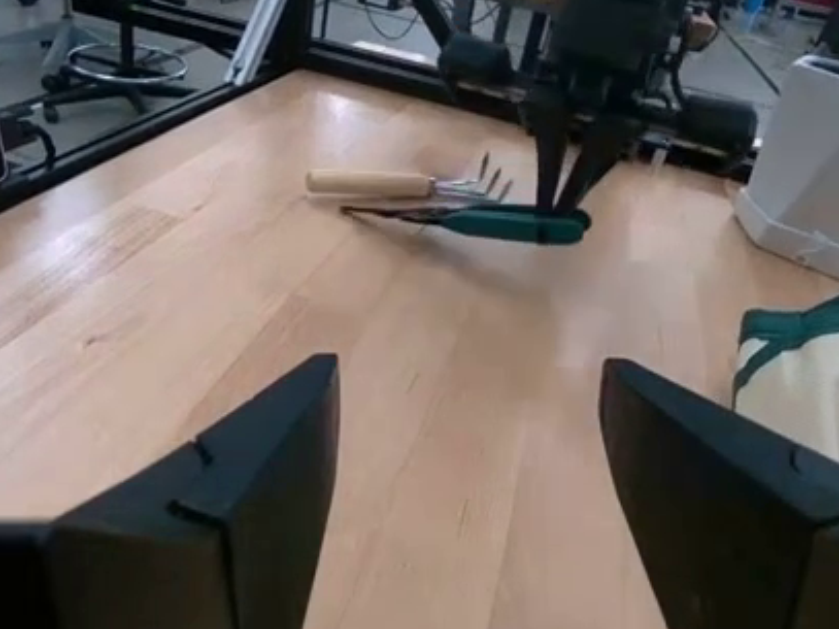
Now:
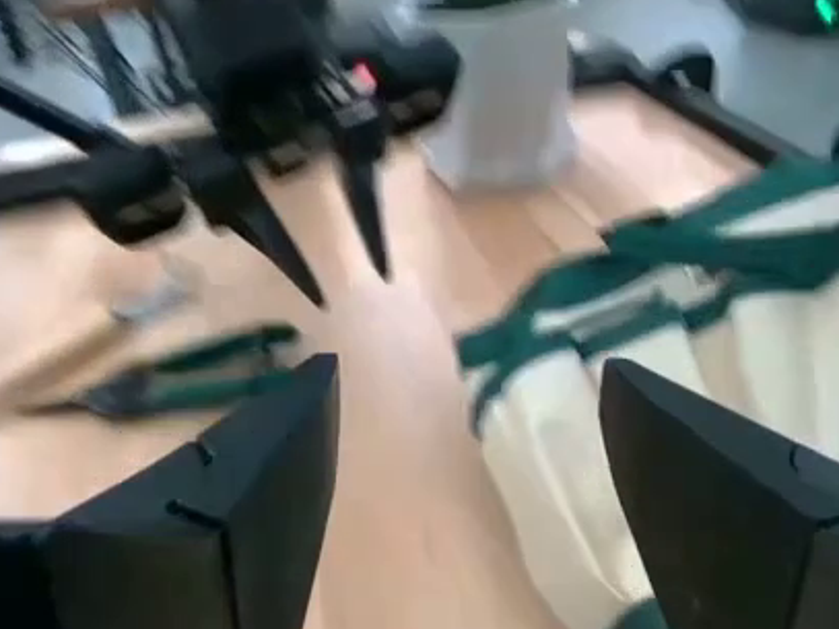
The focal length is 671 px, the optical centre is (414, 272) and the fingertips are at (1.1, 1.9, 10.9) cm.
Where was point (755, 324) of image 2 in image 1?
out of view
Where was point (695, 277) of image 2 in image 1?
out of view
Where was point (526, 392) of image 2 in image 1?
[829, 353]
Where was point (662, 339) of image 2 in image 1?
out of view
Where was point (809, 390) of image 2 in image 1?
out of view
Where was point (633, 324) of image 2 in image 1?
out of view
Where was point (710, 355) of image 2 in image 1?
out of view
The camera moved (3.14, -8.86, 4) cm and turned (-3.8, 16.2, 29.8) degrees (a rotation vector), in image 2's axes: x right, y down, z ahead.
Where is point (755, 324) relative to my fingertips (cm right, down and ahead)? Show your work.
Match in image 1: out of view, so can't triangulate
Depth by eye ≈ 21.6 cm
Right of the camera = (x − centre x) × depth / focal length = (755 − 414) × 21.6 / 671 = 11.0 cm
Down from the camera = (y − centre y) × depth / focal length = (324 − 272) × 21.6 / 671 = 1.7 cm
From the fingertips = (right, down, depth) − fingertips = (11.0, 1.7, 21.6) − (1.1, 1.9, 10.9) = (9.9, -0.2, 10.7) cm
If I closed now, would that point be between the fingertips? no
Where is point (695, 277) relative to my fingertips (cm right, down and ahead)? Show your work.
Match in image 1: out of view, so can't triangulate
Depth by eye ≈ 23.4 cm
Right of the camera = (x − centre x) × depth / focal length = (695 − 414) × 23.4 / 671 = 9.8 cm
Down from the camera = (y − centre y) × depth / focal length = (277 − 272) × 23.4 / 671 = 0.2 cm
From the fingertips = (right, down, depth) − fingertips = (9.8, 0.2, 23.4) − (1.1, 1.9, 10.9) = (8.7, -1.7, 12.5) cm
If I closed now, would that point be between the fingertips? no
